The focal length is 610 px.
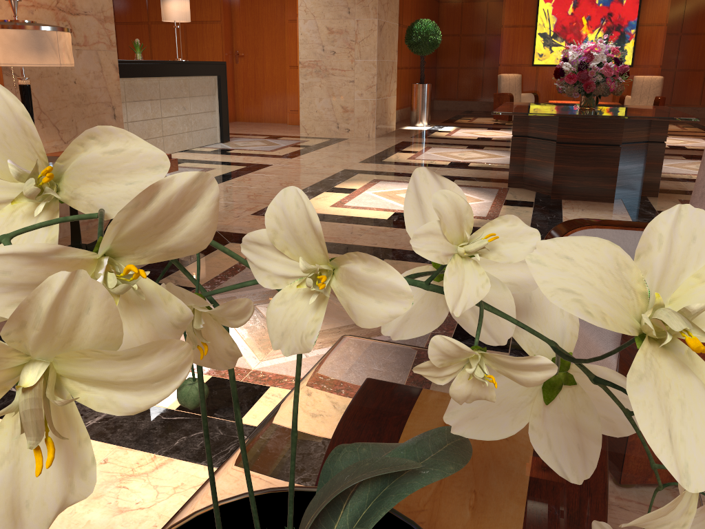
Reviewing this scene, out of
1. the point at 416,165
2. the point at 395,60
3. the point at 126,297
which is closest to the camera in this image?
the point at 126,297

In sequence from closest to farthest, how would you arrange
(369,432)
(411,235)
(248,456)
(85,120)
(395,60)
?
(411,235) → (248,456) → (369,432) → (85,120) → (395,60)

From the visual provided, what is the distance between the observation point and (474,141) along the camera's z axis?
942cm

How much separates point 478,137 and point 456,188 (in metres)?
9.81

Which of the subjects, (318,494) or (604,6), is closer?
(318,494)

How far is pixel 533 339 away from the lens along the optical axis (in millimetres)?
522

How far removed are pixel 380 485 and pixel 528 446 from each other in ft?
1.79

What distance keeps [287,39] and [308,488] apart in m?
11.2

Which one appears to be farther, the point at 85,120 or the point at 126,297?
the point at 85,120

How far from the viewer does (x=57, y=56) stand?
2.77m

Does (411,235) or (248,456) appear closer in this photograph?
(411,235)

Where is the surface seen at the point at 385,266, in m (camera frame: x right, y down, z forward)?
(0.02, 0.01, 0.29)

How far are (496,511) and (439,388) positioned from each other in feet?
1.16

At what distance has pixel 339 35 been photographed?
950 centimetres

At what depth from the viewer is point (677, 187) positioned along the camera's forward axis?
5.94 meters

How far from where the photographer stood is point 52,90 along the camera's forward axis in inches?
151

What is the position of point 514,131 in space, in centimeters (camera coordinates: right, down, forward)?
(152, -102, 571)

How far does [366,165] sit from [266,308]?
436 centimetres

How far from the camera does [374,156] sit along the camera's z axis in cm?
782

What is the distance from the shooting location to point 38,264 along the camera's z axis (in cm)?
25

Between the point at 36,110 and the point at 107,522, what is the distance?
297cm

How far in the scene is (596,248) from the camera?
31 cm

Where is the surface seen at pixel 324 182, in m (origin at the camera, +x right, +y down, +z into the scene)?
(-0.27, -0.56, 6.01)
